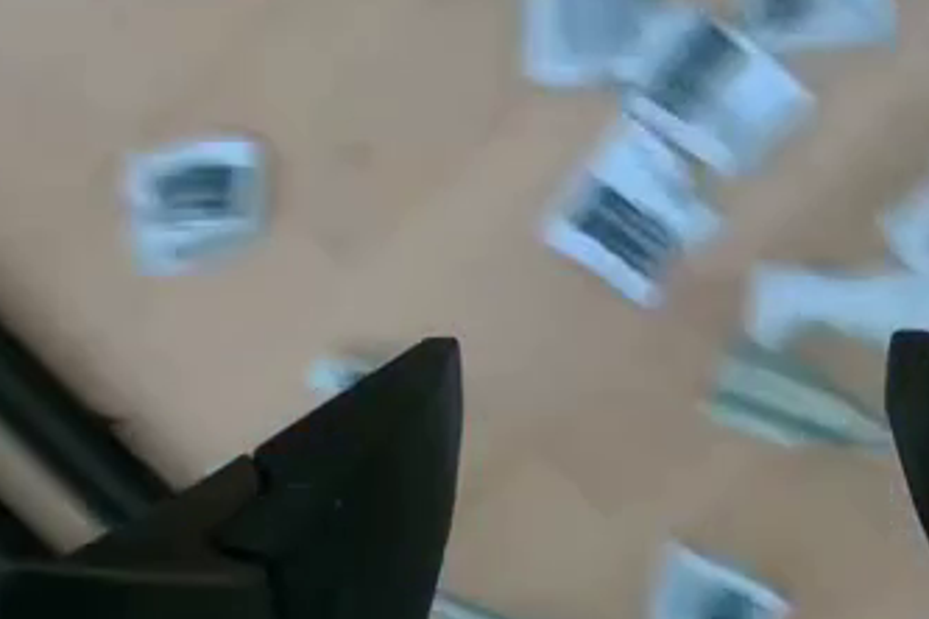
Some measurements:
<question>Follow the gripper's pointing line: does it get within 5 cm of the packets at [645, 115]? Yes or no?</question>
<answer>Yes</answer>
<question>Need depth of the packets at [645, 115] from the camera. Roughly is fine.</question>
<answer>Around 33 cm</answer>
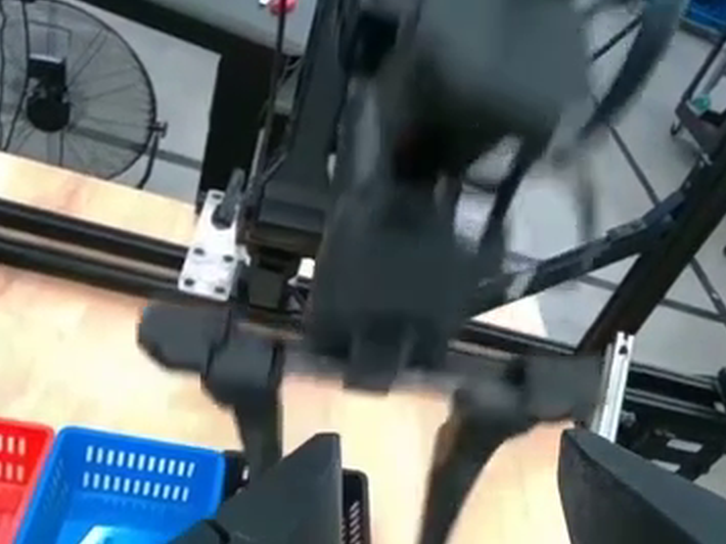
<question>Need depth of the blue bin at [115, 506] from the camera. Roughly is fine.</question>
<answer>Around 48 cm</answer>
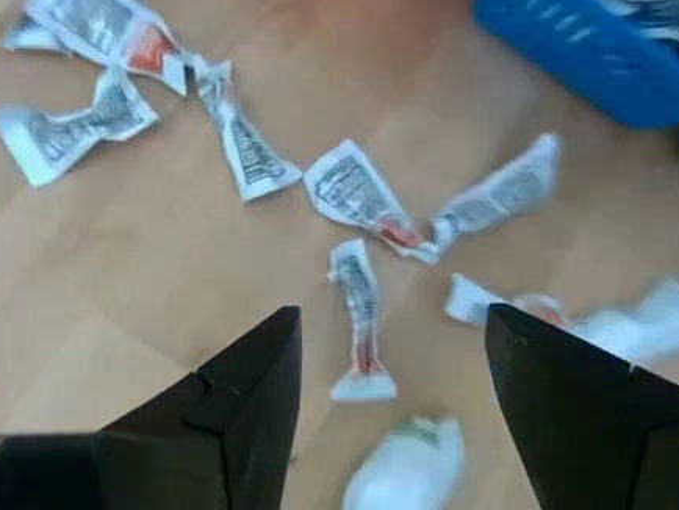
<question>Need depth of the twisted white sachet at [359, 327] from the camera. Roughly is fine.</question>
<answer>Around 19 cm</answer>
